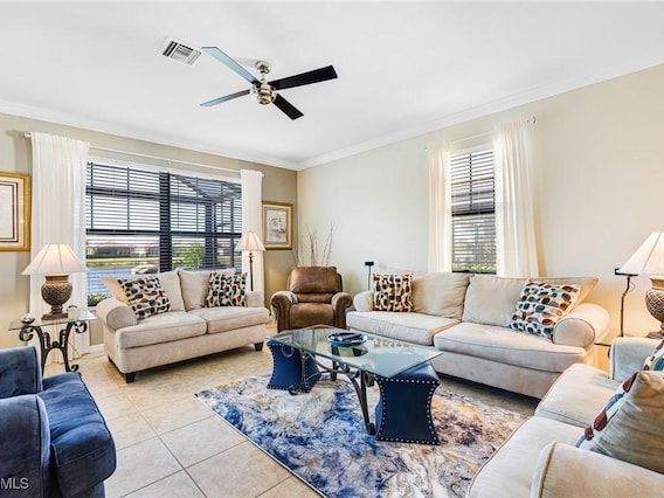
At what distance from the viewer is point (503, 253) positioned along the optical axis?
344 cm

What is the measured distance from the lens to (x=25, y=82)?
113 inches

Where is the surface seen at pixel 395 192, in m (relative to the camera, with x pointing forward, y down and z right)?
(4.43, -0.75, 0.84)

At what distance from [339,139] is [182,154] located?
2176 millimetres

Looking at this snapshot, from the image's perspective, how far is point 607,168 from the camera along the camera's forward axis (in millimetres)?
2921

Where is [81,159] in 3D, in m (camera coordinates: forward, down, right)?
(3.65, -1.00, -2.82)

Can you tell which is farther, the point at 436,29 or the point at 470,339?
the point at 470,339

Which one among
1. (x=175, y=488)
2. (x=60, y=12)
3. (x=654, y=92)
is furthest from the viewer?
(x=654, y=92)

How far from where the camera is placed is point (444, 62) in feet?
8.92

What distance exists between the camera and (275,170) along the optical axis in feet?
18.3

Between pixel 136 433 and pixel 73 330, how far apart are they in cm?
216

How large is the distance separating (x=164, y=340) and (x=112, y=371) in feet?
2.33

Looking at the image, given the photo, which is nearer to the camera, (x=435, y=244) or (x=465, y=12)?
(x=465, y=12)

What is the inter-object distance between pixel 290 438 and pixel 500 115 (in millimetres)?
3581

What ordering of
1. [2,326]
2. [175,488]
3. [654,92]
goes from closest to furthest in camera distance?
[175,488] → [654,92] → [2,326]

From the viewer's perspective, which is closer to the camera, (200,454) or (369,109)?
(200,454)

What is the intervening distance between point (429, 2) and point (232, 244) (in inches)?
157

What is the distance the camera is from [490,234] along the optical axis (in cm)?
366

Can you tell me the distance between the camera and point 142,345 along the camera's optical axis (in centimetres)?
294

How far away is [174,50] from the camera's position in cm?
242

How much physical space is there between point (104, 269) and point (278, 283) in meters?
2.49

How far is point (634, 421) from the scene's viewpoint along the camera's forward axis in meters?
0.85

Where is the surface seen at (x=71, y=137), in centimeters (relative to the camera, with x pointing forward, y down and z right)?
(365, -125, -293)
